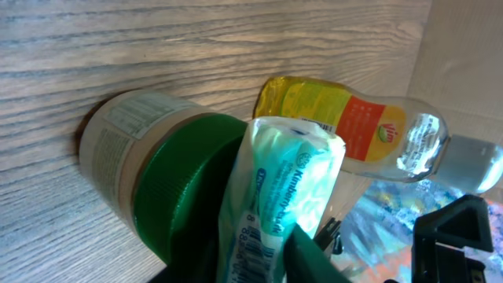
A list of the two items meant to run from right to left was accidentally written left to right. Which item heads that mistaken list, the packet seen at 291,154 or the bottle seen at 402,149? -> the packet
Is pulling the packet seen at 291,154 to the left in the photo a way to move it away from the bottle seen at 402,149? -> yes
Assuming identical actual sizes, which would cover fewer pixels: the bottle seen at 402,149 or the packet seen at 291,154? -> the bottle
